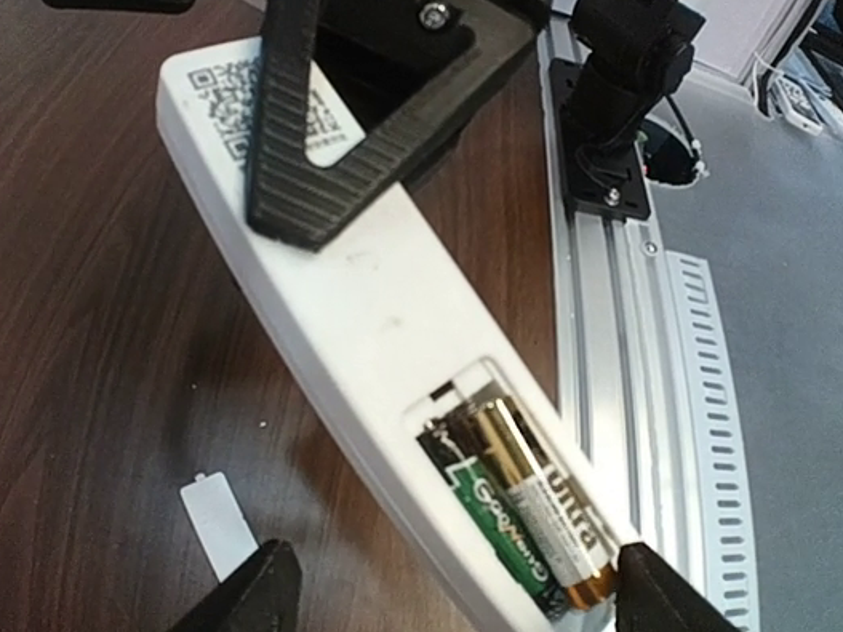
If the photo were rotated 360 degrees, which side would the QR-code label at (229, 98) end up on, right or left? -> left
Which side edge of the image is the aluminium rail at (629, 373) not nearer to than the remote control at (357, 293), left or right? -> left
Starting at the aluminium rail at (629, 373) and applying the offset to the QR-code label at (229, 98) twice, on which side of the QR-code label at (229, 98) do you land, left or right? -> left
If the aim is to nudge the remote control at (357, 293) so it ends up nearer the batteries at (525, 509), should the gripper contact the remote control at (357, 293) on its left or right side from the camera's perspective? -> left
